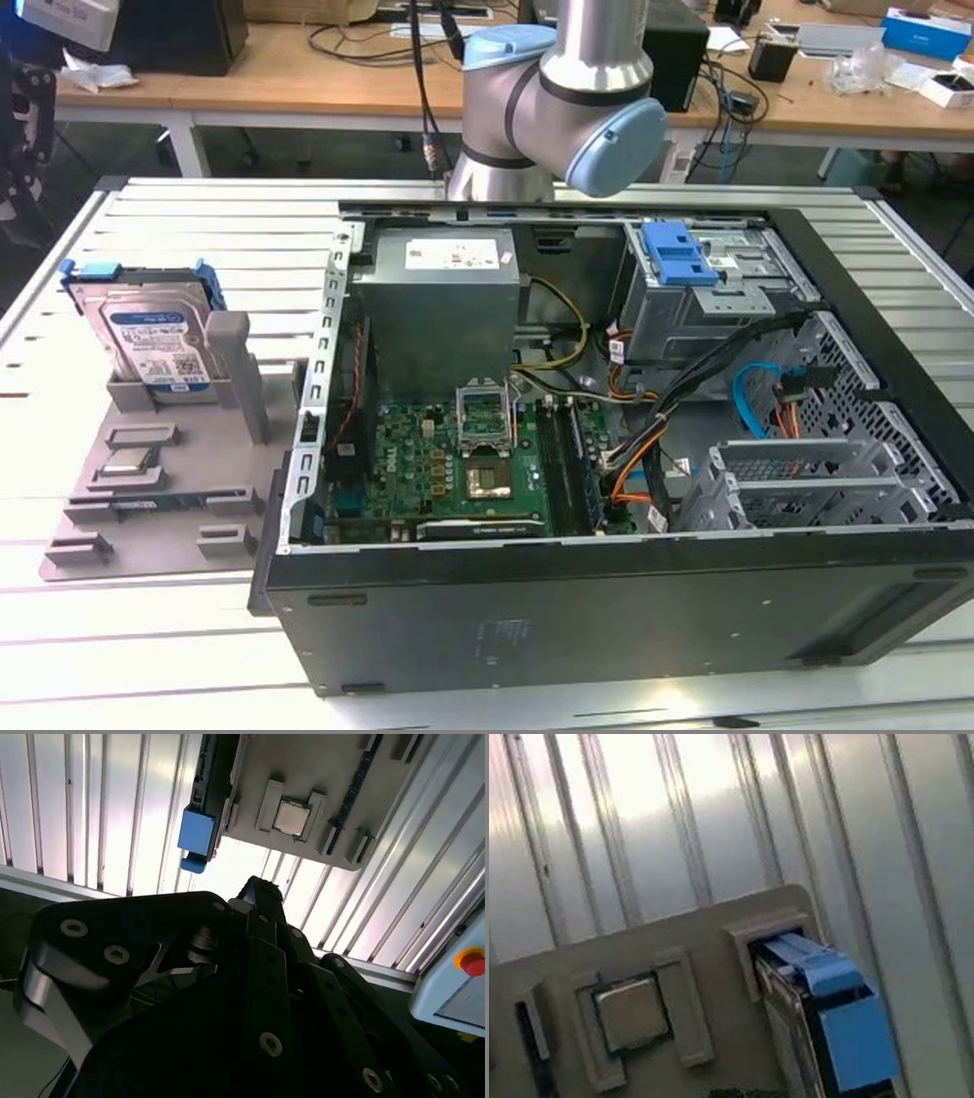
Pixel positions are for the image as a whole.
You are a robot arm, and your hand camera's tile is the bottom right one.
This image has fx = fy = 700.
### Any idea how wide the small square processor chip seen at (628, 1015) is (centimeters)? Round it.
3

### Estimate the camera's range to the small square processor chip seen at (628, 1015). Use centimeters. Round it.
36

